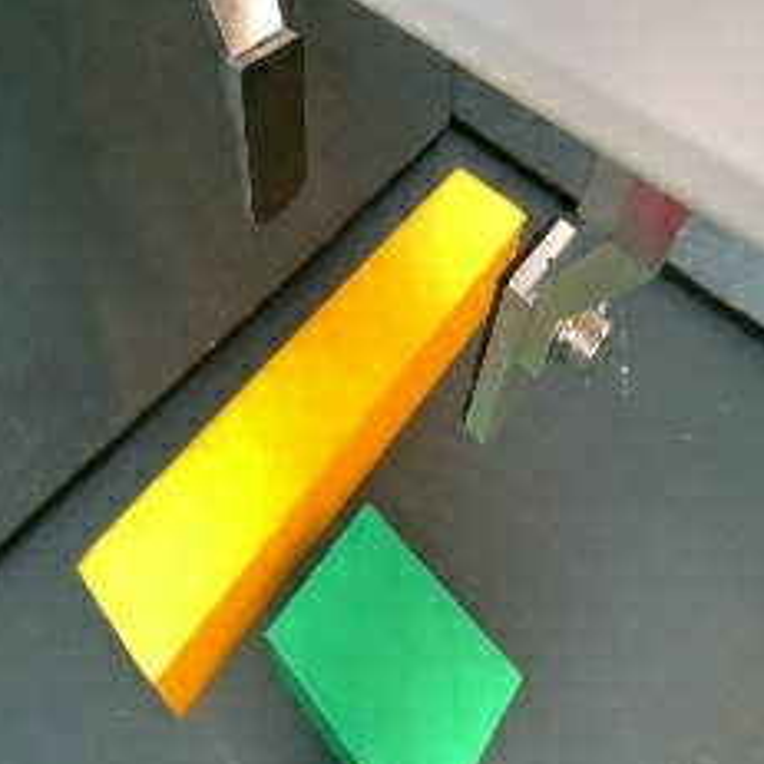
Q: Please give distance of the yellow bar at column 203, row 553 from the green block at column 405, row 689.
A: roughly 65 millimetres
Q: What gripper opening do I need for the yellow bar?
A: roughly 54 millimetres
